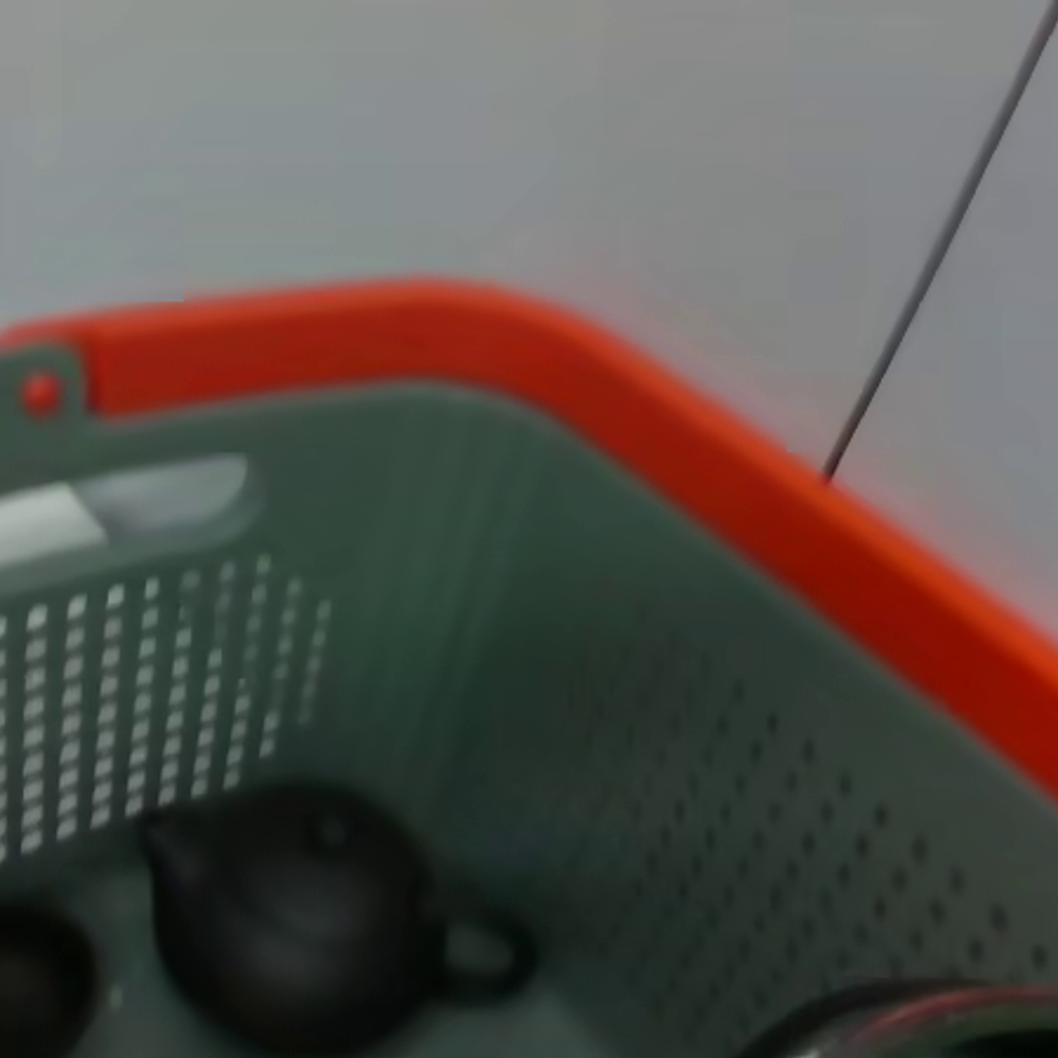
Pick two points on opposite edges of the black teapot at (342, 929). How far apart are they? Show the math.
Actual size ≈ 7.3 cm
Opposite edges: (308, 786), (370, 1045)
Size in pixels = √((370 − 308)² + (1045 − 786)²) = 266 px
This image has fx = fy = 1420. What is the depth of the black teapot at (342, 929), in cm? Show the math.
Depth = focal length × actual size / size in pixels = 1420 × 7.3 / 266 = 39.0 cm
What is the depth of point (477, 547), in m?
0.386
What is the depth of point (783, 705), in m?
0.328
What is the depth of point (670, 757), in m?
0.361
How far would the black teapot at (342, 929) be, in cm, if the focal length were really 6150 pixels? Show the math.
Depth = focal length × actual size / size in pixels = 6150 × 7.3 / 266 = 168.8 cm
